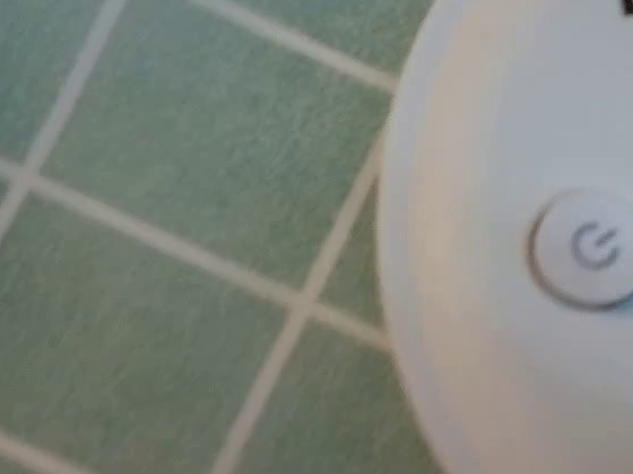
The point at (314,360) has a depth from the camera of 15.7 cm.
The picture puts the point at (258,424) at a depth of 15.7 cm.
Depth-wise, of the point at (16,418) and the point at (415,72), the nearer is the point at (415,72).
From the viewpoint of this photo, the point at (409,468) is 15.3 cm away.
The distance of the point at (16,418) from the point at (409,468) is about 5.9 cm.
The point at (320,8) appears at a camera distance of 16.6 cm.
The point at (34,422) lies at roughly 16.0 cm from the camera.
